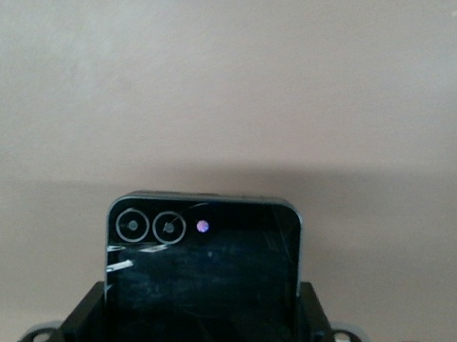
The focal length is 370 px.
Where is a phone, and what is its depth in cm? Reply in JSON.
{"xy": [203, 265], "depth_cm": 13.7}
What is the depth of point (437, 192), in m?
0.241
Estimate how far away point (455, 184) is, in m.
0.241
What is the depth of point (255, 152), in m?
0.231
